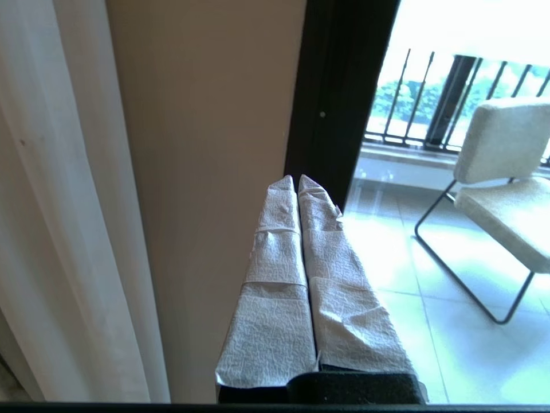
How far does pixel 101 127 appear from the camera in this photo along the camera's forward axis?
0.378 m

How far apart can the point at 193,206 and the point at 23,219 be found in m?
0.200

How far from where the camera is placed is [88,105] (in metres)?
0.365

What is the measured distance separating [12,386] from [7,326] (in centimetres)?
15.6

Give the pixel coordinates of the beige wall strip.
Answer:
(206, 144)

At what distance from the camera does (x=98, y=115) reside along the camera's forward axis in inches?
14.64

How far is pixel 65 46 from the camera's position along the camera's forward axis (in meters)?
0.334

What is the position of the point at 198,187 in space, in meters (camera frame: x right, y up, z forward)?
(-0.102, 0.025, 0.497)

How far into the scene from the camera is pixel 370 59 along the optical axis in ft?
1.429

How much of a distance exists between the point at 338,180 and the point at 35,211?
0.377 m

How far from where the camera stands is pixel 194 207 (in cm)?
51.5

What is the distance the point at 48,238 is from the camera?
421 mm

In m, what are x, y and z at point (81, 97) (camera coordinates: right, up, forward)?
(-0.189, 0.106, 0.359)

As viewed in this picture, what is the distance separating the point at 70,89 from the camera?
348 millimetres
